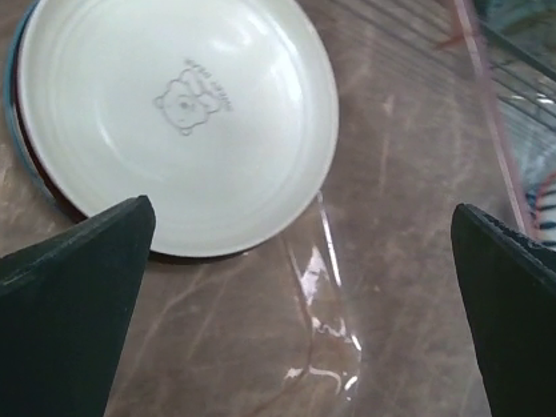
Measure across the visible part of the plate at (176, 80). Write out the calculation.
Real size ≈ 19.7 cm
Edges: (30, 17), (327, 171)
Size in the image = √((327 - 30)² + (171 - 17)²) = 335 px
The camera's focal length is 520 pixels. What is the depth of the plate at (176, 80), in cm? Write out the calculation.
Distance from the camera = focal length × real size / size in the image = 520 × 19.7 / 335 = 30.6 cm
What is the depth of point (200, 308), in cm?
34.6
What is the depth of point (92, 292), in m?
0.11
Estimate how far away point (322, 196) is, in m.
0.42
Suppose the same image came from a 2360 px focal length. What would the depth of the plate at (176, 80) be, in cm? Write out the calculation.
Distance from the camera = focal length × real size / size in the image = 2360 × 19.7 / 335 = 138.8 cm
